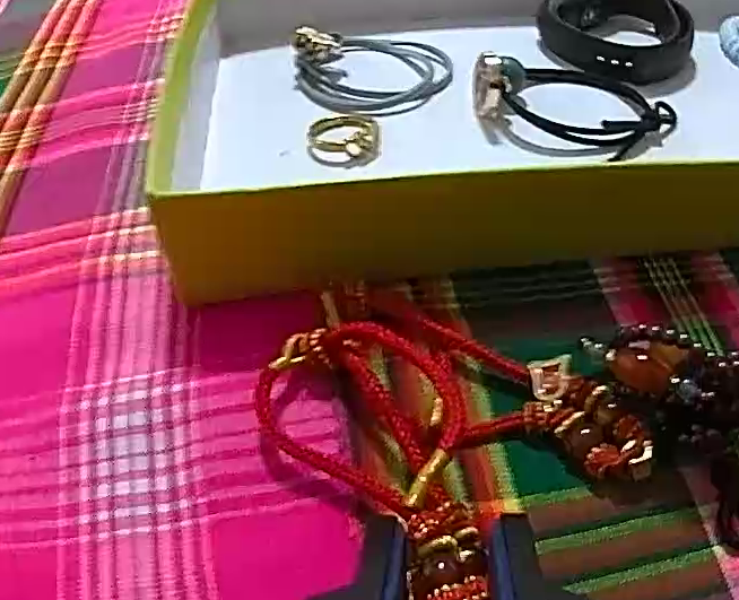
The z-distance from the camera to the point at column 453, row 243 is 0.16 meters.
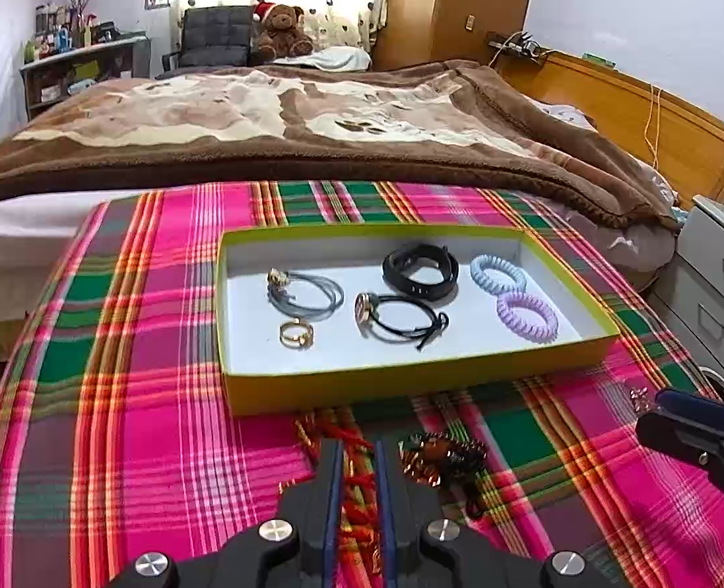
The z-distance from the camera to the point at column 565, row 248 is 0.43 meters.
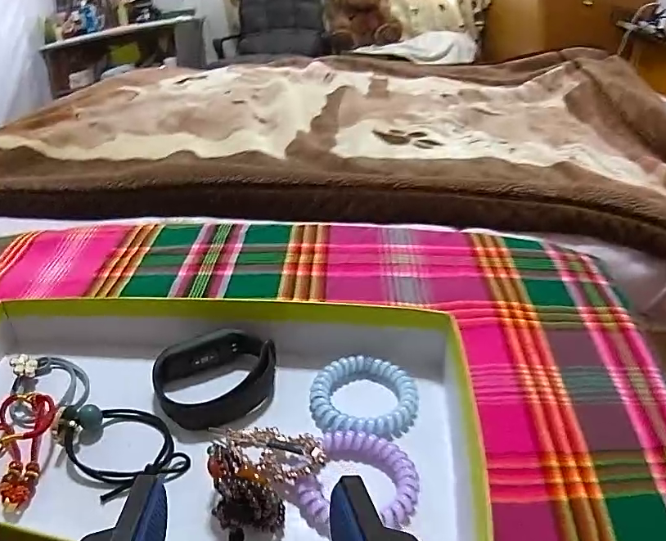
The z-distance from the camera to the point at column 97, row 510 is 0.18 meters.
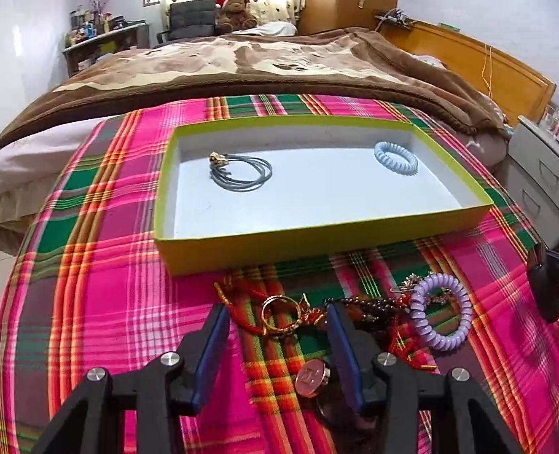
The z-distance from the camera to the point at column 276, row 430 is 0.10 meters.
